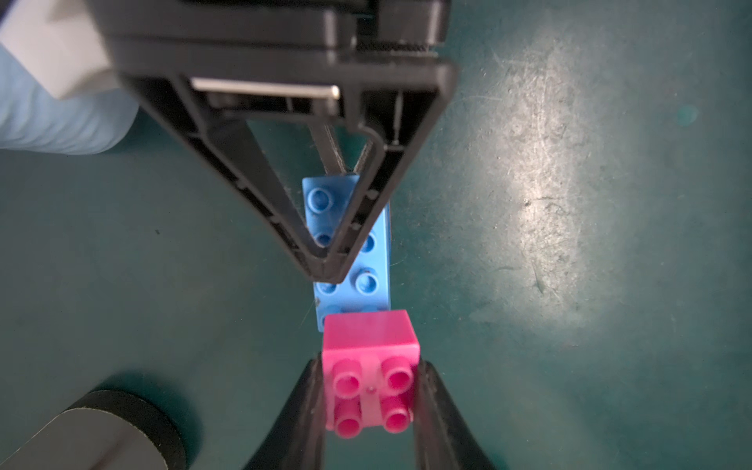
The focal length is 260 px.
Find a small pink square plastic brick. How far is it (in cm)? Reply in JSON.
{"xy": [372, 348], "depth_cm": 8.1}
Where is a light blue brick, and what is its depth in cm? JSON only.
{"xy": [361, 294], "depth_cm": 10.2}
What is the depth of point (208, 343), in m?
0.211
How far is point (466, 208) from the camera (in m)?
0.172
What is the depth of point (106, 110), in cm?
15.0
